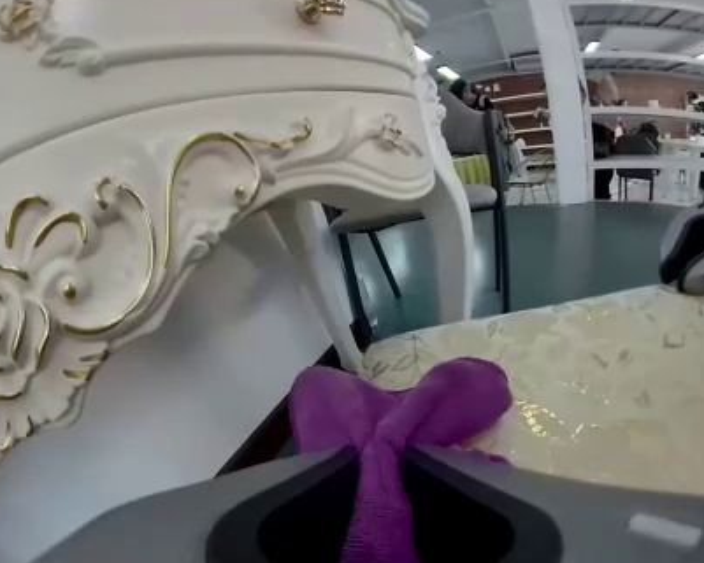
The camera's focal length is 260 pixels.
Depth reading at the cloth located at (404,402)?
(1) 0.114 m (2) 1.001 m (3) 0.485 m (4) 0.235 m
(1)
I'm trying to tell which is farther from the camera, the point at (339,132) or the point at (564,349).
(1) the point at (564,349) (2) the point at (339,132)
(2)
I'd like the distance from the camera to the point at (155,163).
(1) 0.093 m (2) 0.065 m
(1)
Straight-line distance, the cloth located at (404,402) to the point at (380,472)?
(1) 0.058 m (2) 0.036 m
(2)
